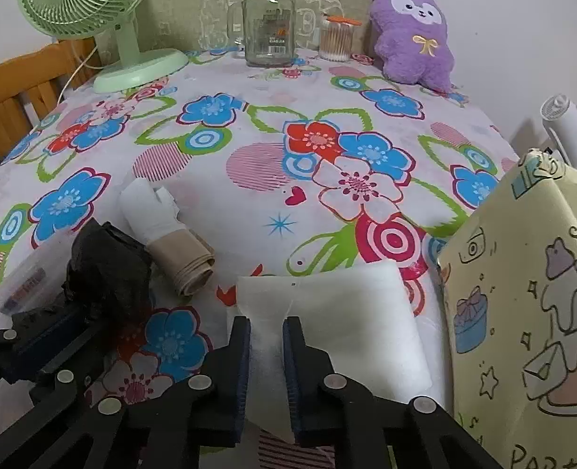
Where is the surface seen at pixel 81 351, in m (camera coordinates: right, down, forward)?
(-0.086, 0.048, 0.092)

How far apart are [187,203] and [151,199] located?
0.090ft

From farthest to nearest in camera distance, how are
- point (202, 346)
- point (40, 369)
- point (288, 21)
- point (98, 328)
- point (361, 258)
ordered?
1. point (288, 21)
2. point (361, 258)
3. point (202, 346)
4. point (98, 328)
5. point (40, 369)

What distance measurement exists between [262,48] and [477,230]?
0.377m

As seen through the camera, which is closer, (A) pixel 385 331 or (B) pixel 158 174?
(A) pixel 385 331

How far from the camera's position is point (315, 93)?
319mm

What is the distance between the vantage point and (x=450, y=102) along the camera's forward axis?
1.175ft

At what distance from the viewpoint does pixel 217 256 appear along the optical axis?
16.6cm

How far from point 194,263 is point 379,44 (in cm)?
43.6

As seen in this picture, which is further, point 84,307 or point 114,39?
point 114,39

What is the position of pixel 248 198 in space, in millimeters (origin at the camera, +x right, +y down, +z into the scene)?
(-27, -25, 197)

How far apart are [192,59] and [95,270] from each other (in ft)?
1.516

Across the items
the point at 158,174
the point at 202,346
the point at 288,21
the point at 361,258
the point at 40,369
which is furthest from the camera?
the point at 288,21

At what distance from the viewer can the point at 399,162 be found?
0.772 ft

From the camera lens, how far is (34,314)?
0.095 m

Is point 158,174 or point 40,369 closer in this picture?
point 40,369

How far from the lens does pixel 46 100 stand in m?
0.461

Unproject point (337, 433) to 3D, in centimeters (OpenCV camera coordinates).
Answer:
(1.4, 5.1, 6.2)

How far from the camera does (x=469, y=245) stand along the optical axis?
4.83 inches

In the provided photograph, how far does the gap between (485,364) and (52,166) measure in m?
0.382

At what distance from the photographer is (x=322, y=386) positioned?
0.074 meters

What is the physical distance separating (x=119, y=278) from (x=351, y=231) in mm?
136

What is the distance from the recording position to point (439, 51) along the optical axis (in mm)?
341
